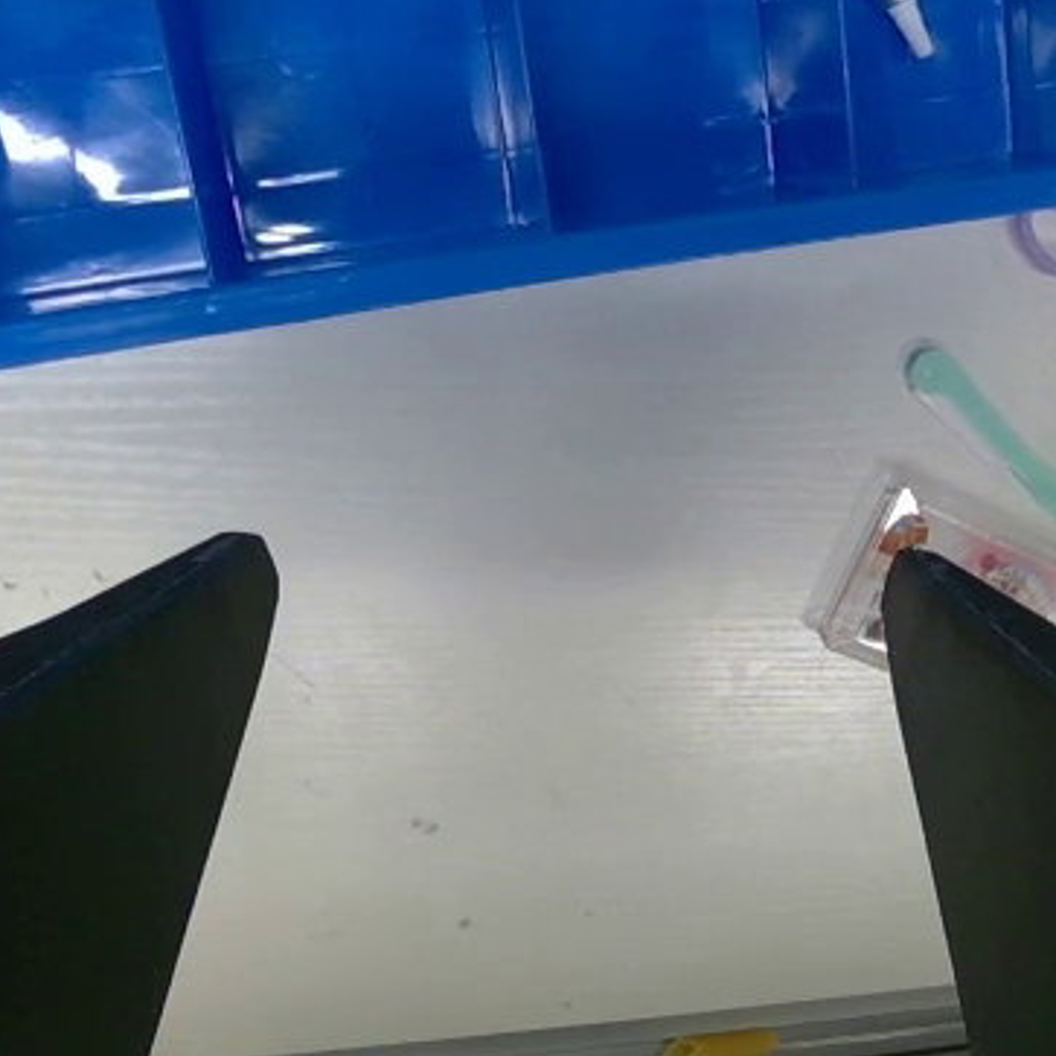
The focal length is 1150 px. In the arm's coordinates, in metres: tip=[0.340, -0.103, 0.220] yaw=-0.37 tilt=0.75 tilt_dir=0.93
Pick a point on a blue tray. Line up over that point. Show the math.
Blue tray: pixel (103, 36)
Going straight down, the gripper lands at: (439, 382)
Gap right in the picture ≈ -0.089 m
Gap up in the picture ≈ 0.097 m
Picture right, in the arm's axes = (cos(yaw), sin(yaw)) = (cos(-0.37), sin(-0.37)) = (0.932, -0.362)
Picture up, in the arm's axes = (-sin(yaw), cos(yaw)) = (0.362, 0.932)
Move = gap right × picture right + gap up × picture up = -0.089 × (0.932, -0.362) + 0.097 × (0.362, 0.932) = (-0.048, 0.123) m
Target = tip + move = (0.340, -0.103) + (-0.048, 0.123) = (0.292, 0.020) m
Distance to move = √((-0.048)² + 0.123²) = 0.132 m
Lined up already (within 0.02 m)? 0.132 ≥ 0.02, so no
